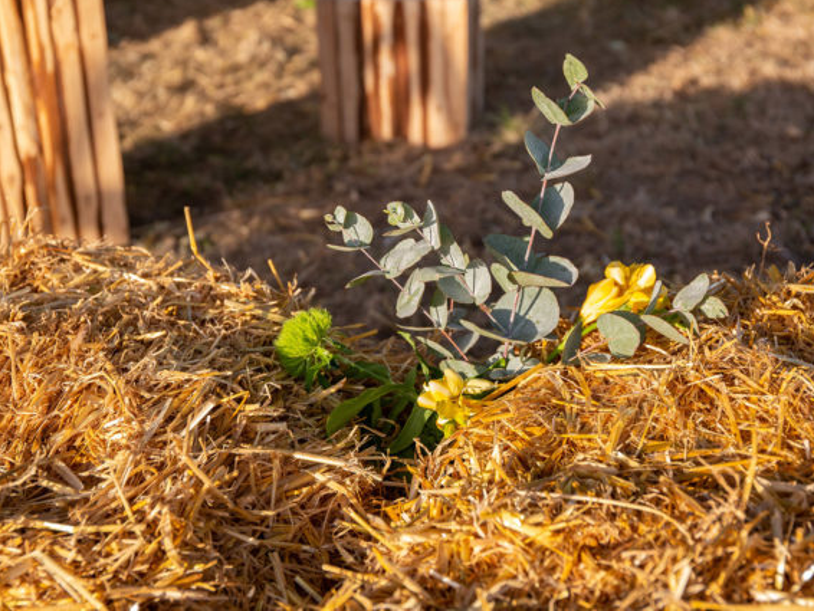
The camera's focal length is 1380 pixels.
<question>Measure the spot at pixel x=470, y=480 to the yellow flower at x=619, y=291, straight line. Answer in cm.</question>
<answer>~22.0 centimetres</answer>
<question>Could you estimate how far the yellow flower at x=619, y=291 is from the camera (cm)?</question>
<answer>~107.5 centimetres</answer>
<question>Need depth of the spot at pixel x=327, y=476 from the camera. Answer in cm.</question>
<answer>~97.6 centimetres</answer>
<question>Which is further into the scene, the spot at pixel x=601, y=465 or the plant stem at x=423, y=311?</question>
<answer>The plant stem at x=423, y=311</answer>
